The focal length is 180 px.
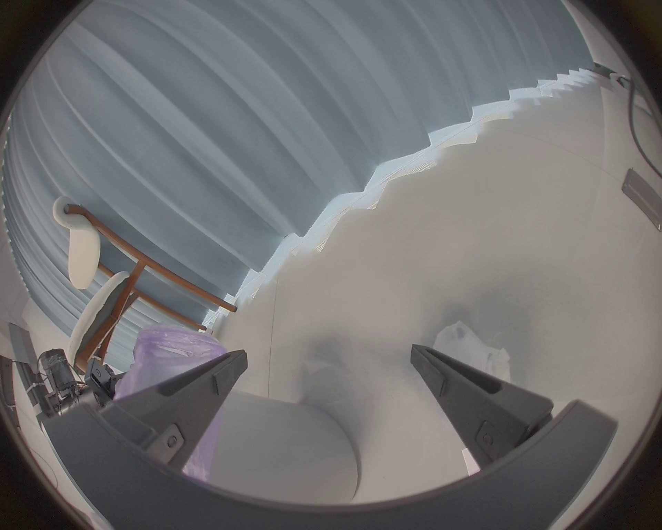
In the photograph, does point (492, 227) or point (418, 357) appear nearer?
point (418, 357)

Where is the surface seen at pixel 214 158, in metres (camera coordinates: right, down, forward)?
(-0.306, -0.281, 0.373)

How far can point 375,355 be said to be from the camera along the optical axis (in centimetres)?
23.9

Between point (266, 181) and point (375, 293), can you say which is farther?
point (266, 181)

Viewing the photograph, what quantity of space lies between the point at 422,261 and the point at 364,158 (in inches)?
14.57

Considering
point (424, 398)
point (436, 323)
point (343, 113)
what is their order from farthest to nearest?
point (343, 113), point (436, 323), point (424, 398)

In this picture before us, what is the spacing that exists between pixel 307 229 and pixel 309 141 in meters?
0.258

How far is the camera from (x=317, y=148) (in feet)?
1.408

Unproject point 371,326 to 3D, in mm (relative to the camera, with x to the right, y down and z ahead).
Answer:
(66, 98, 273)

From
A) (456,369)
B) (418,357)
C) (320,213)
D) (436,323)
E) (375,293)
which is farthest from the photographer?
(320,213)

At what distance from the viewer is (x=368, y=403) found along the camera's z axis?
20.0 cm

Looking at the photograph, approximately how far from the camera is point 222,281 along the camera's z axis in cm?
64.8

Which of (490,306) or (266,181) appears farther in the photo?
(266,181)

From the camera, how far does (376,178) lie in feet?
1.724

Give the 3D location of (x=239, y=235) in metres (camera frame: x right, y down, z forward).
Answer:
(-0.306, -0.098, 0.547)

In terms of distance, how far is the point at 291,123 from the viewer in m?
0.384

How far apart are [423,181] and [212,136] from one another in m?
0.544

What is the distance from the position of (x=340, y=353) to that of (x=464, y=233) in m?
0.290

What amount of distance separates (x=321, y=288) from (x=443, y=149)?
0.527 m

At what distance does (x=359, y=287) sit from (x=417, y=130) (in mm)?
448

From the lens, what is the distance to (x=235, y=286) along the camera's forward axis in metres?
0.682

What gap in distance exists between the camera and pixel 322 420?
18.7cm

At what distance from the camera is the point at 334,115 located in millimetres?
376
